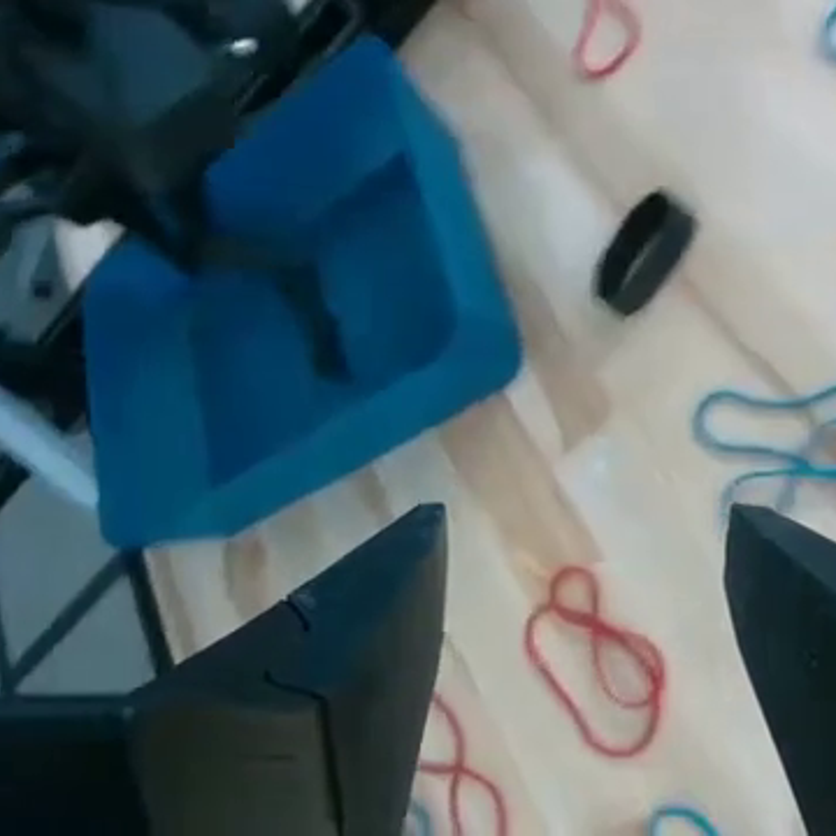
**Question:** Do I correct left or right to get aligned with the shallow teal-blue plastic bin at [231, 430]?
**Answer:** Left.

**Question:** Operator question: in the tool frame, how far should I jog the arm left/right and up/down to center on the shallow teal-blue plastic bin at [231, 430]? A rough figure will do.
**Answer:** Left by 195 mm; down by 117 mm.

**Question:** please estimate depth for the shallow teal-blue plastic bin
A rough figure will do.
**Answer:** About 468 mm.

